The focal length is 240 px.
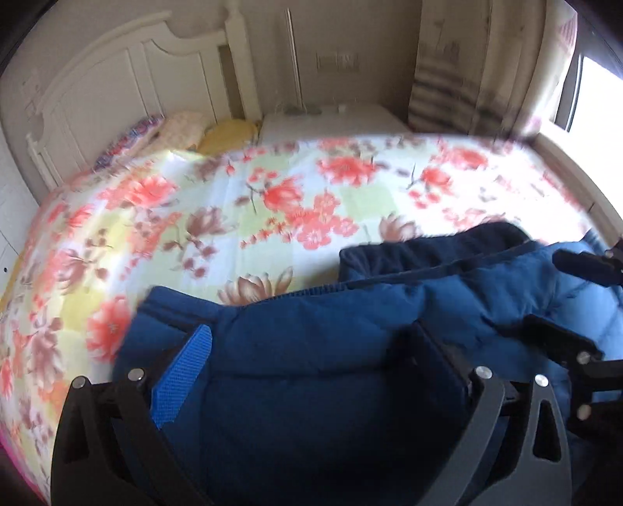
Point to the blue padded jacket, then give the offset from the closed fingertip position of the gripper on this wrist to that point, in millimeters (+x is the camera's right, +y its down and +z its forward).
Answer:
[351, 350], offset (23, 19, -4)

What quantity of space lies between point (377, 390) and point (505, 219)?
0.27 m

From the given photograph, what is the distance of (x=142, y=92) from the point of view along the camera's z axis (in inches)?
26.43

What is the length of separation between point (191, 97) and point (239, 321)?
104.8cm

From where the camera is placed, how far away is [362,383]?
11.8 centimetres

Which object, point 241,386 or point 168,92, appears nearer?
point 241,386

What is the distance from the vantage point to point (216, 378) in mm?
124

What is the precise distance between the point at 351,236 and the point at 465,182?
7.95 inches

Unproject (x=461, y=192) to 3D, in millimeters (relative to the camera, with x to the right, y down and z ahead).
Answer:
(197, -83, 260)

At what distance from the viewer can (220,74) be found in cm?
71.7

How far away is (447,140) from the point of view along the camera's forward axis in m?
0.35

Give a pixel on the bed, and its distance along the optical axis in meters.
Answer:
(273,187), 0.286 meters

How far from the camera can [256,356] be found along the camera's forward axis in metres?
0.13

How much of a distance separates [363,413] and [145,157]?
47.4 centimetres

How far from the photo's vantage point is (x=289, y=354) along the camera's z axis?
132 millimetres

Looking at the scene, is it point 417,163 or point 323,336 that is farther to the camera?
point 417,163

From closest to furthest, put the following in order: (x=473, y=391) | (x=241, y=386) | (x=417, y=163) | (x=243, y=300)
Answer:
(x=473, y=391) → (x=241, y=386) → (x=243, y=300) → (x=417, y=163)

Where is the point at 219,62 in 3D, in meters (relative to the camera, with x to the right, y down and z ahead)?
(-0.363, -0.769, 0.671)

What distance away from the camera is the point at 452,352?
7.9 cm
